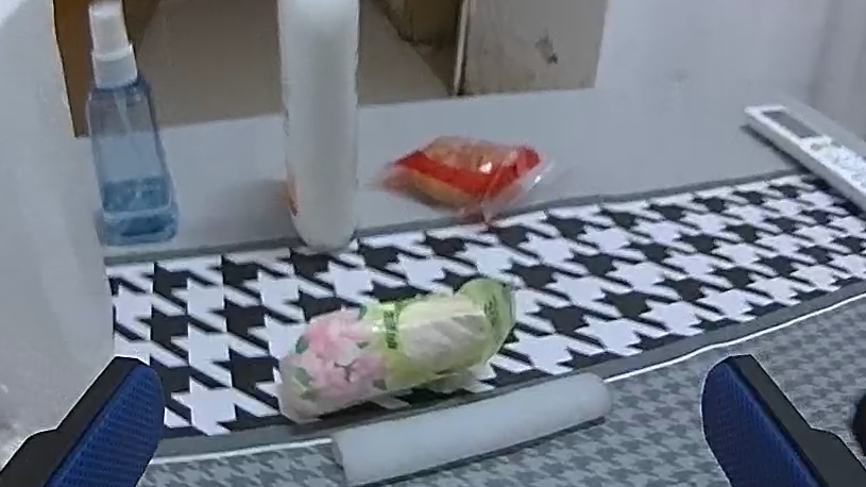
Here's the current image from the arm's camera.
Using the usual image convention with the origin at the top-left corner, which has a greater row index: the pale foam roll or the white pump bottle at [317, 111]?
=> the pale foam roll
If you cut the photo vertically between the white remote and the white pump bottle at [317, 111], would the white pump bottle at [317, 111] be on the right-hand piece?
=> no
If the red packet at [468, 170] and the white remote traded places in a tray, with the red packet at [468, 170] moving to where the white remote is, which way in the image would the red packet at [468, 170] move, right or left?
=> right
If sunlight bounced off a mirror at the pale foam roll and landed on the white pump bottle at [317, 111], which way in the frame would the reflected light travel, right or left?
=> left
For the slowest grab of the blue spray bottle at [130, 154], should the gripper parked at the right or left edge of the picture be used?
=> right
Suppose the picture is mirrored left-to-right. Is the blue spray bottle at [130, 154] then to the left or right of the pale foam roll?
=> right
